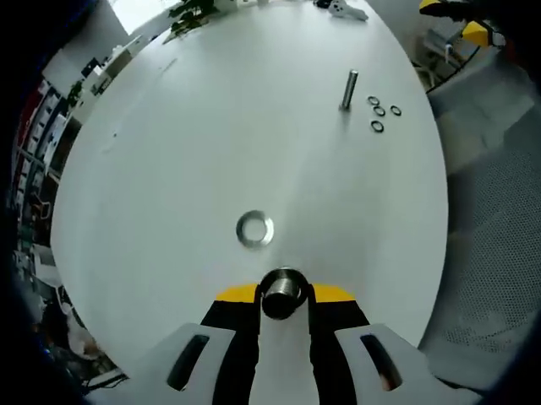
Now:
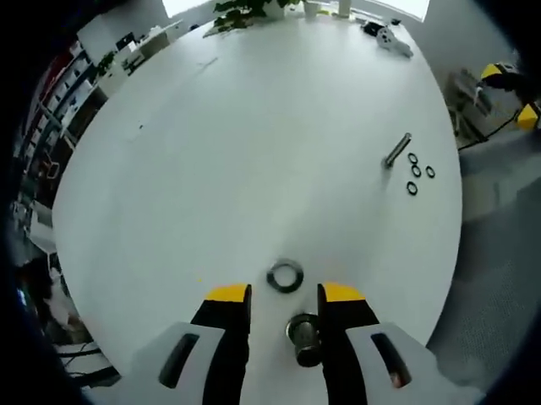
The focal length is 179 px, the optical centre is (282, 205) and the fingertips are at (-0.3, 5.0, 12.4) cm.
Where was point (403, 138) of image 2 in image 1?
[350, 76]
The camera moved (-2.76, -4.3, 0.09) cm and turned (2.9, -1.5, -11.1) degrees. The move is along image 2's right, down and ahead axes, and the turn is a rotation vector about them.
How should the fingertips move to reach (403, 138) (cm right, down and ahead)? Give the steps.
Same point in image 1: (350, 76)
Lens distortion: too large to triangulate
Depth ~ 14.8 cm
Right of the camera ~ 12.9 cm
Down from the camera ~ -7.1 cm
Offset = (right, down, depth) - fingertips = (12.9, -7.1, 14.8) - (-0.3, 5.0, 12.4) = (13.2, -12.1, 2.4) cm
Would closing now pinch that exact spot? no
